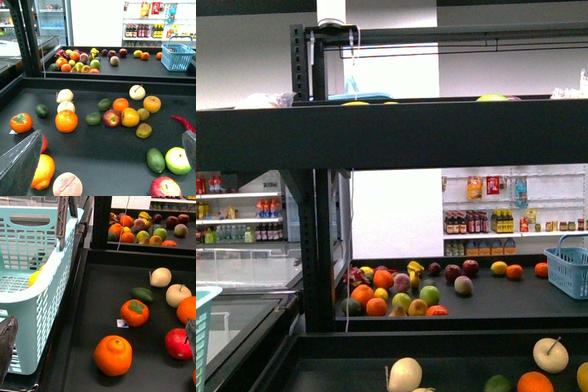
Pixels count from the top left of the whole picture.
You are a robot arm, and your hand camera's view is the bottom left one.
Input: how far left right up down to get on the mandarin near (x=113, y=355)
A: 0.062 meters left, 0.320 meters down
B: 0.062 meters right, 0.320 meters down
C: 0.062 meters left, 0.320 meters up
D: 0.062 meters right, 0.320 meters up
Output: B
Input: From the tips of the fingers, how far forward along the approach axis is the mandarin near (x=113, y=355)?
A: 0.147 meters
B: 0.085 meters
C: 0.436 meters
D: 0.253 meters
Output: D
